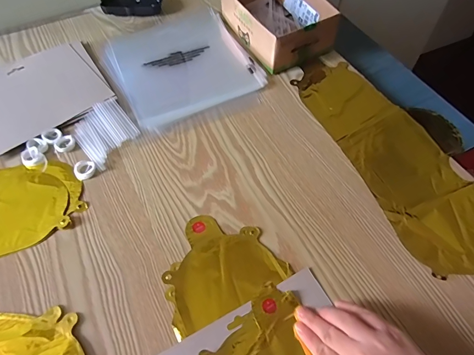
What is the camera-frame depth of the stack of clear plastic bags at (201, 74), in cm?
57.6
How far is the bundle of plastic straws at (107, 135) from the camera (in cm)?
49.9
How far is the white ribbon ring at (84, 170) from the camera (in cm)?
46.3
